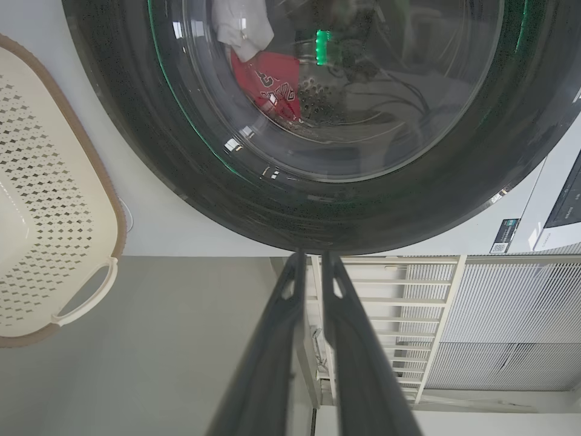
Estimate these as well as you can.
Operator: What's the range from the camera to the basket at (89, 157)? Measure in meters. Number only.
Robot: 0.422
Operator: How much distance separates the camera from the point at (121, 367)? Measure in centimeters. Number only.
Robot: 62.6
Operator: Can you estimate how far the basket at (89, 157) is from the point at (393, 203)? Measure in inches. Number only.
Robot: 16.2
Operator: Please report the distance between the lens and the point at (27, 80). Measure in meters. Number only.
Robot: 0.359
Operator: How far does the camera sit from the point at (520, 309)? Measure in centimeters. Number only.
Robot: 173.8
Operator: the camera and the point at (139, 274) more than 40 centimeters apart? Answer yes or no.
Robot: Yes
